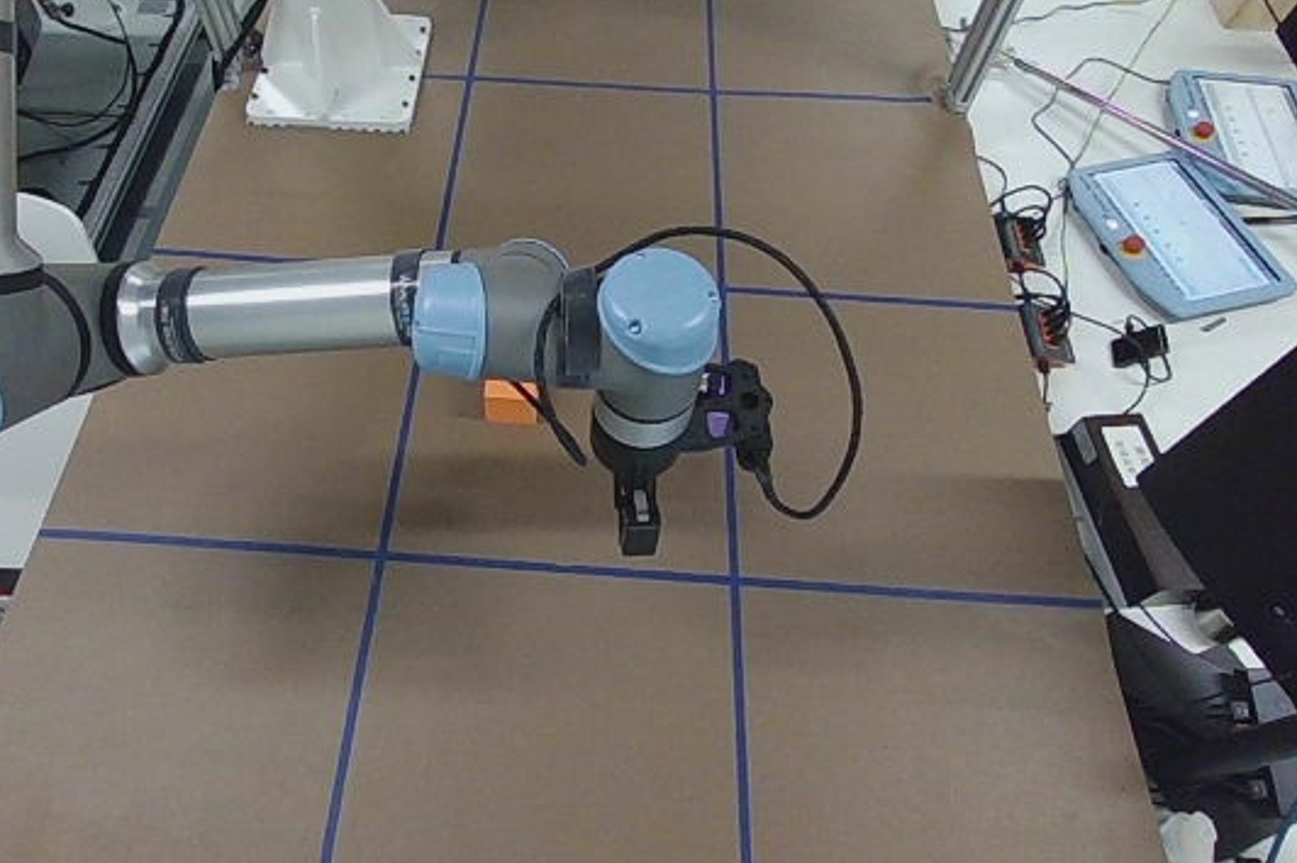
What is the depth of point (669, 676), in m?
0.947
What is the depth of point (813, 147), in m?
1.397
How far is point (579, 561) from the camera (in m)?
1.014
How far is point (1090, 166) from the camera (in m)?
1.482
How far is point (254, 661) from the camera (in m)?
0.956
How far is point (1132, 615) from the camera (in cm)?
107.7
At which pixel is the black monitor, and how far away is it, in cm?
(1225, 691), 98.7 cm
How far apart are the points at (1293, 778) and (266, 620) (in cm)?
110.2
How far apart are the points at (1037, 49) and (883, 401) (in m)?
0.942
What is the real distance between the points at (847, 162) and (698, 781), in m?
0.896
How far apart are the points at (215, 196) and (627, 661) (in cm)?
87.6
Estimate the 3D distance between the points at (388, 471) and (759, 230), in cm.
62.5
